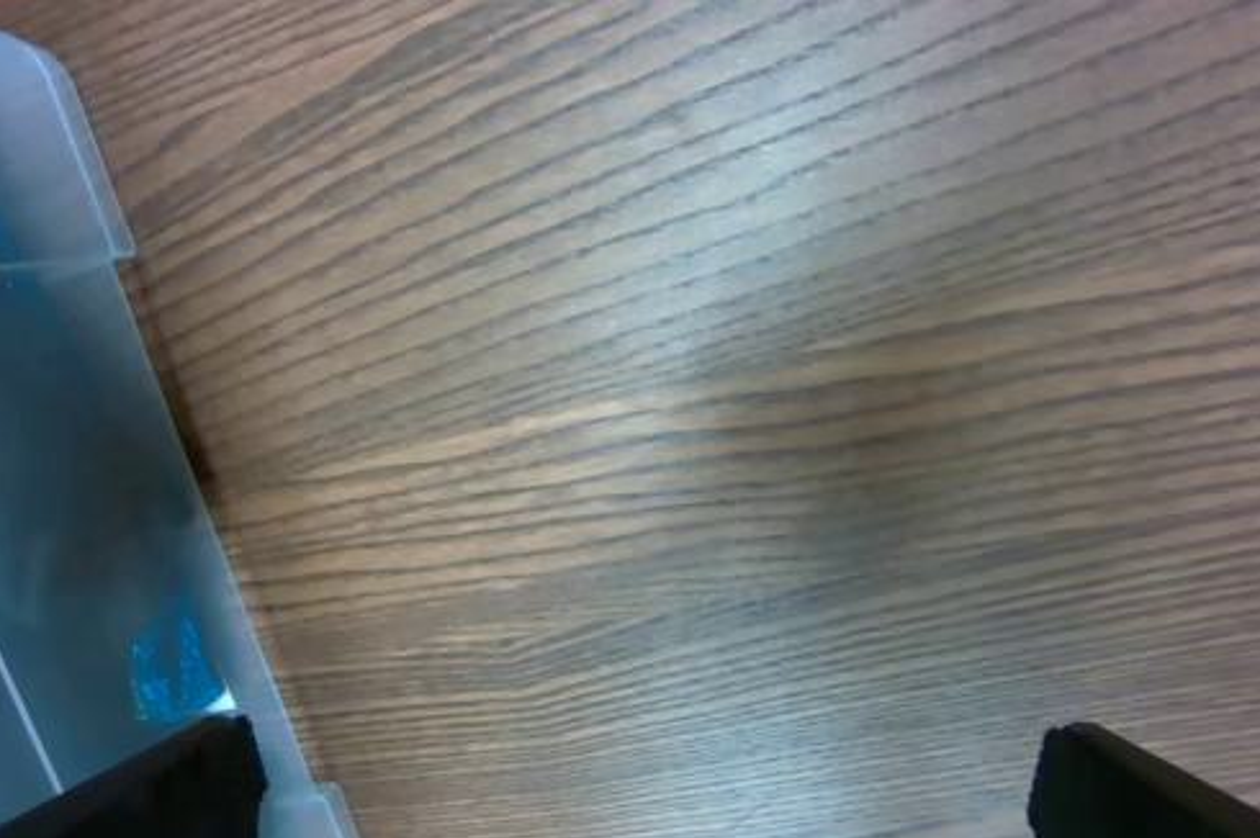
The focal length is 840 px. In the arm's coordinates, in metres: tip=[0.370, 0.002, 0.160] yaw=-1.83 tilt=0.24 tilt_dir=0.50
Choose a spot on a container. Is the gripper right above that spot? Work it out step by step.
Container: pixel (45, 631)
Going straight down, the gripper lands at: (739, 435)
Error right in the image ≈ -0.189 m
Error up in the image ≈ -0.049 m
Image right, in the arm's axes = (cos(yaw), sin(yaw)) = (cos(-1.83), sin(-1.83)) = (-0.256, -0.967)
Image up, in the arm's axes = (-sin(yaw), cos(yaw)) = (0.967, -0.256)
Move = error right × image right + error up × image up = -0.189 × (-0.256, -0.967) + (-0.049) × (0.967, -0.256) = (0.001, 0.195) m
Goal = tip + move = (0.370, 0.002) + (0.001, 0.195) = (0.371, 0.197) m
Length of the move = √(0.001² + 0.195²) = 0.195 m
Lined up (within 0.02 m)? 0.195 ≥ 0.02, so no
